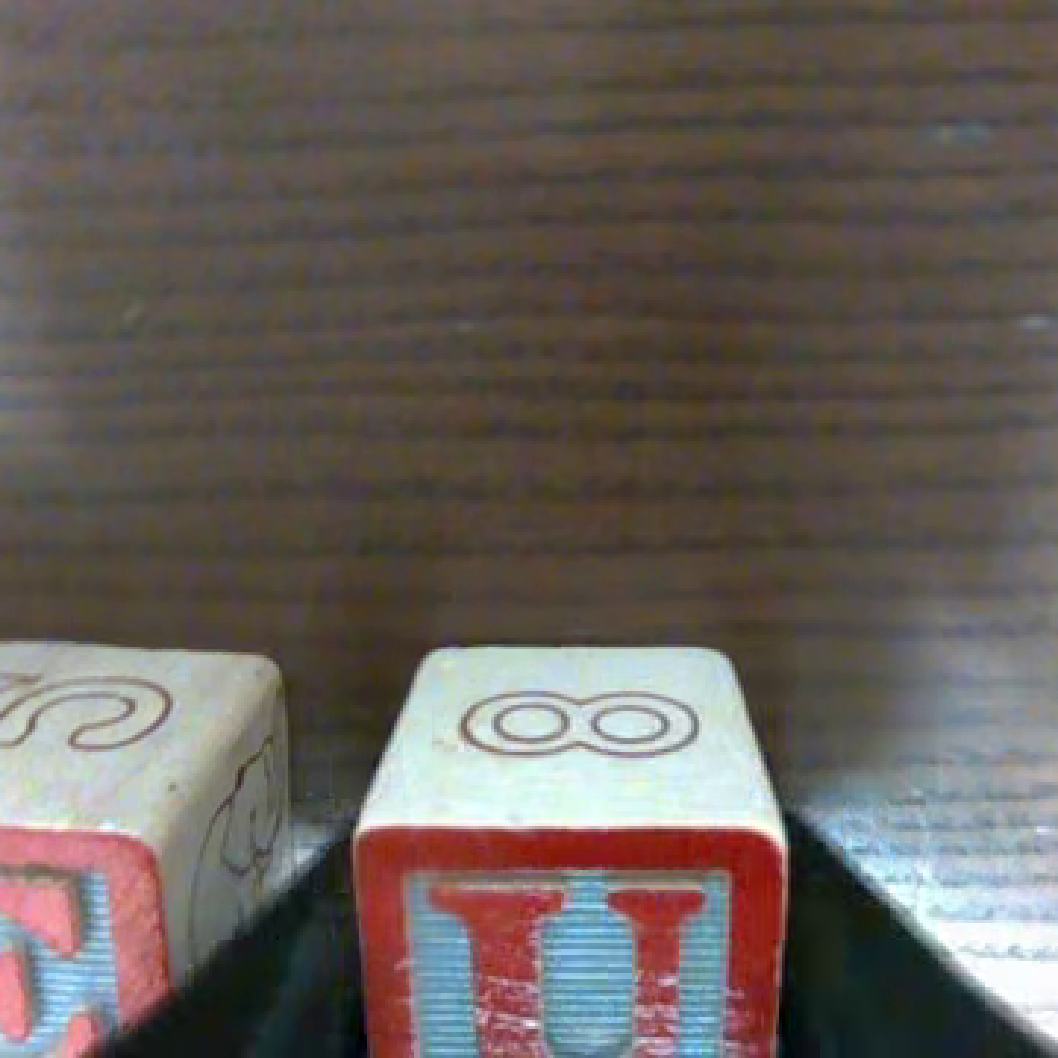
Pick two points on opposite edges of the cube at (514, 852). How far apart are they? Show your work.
Real size ≈ 3.0 cm
Edge pixels: (354, 852), (783, 852)
Apparent size = 783 − 354 = 429 px
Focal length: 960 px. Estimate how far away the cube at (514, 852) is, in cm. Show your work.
Distance from the camera = focal length × real size ÷ apparent size = 960 × 3.0 ÷ 429 = 6.7 cm
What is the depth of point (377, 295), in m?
0.084
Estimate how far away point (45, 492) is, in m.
0.090
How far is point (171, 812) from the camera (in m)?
0.070
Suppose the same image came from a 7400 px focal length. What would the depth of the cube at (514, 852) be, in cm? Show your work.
Distance from the camera = focal length × real size ÷ apparent size = 7400 × 3.0 ÷ 429 = 51.7 cm
